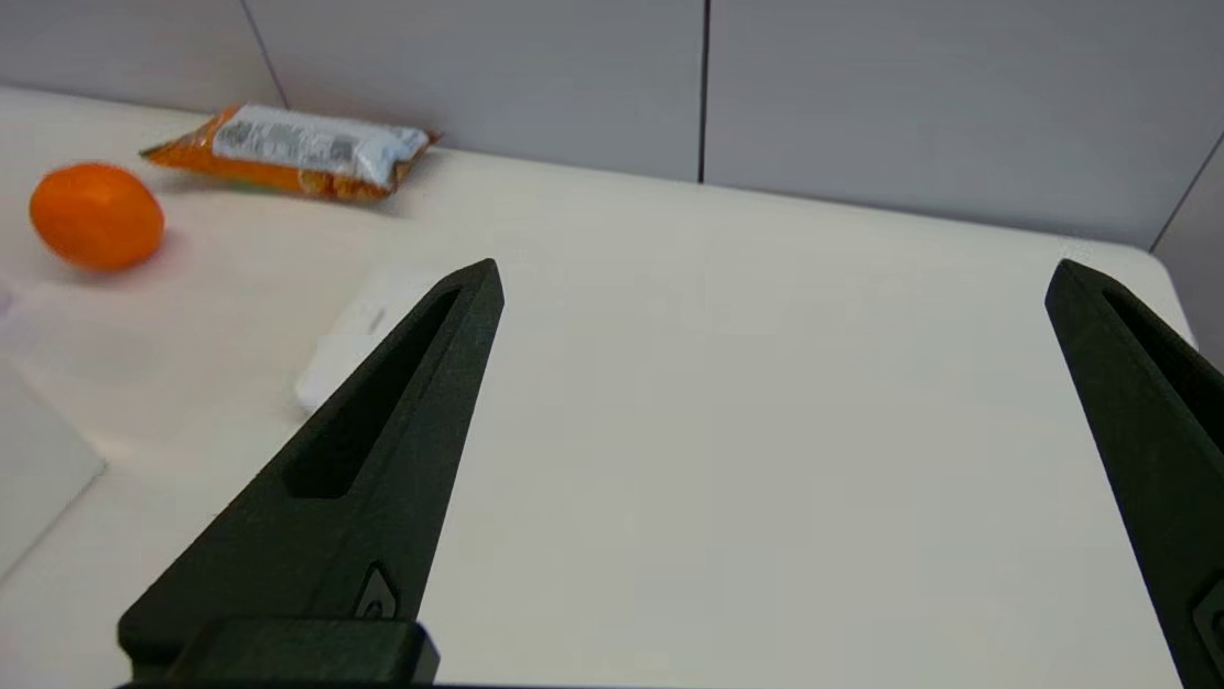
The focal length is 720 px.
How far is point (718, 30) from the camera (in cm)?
55.6
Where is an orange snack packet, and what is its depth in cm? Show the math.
Position in the image: (286, 150)
Edges: (282, 190), (294, 111)
Size in the image = √((294 - 282)² + (190 - 111)²) = 80 px
Actual size ≈ 7.4 cm
Depth = focal length · actual size / size in the image = 720 · 7.4 / 80 = 66.6 cm
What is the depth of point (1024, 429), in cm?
51.4
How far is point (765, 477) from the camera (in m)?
0.478
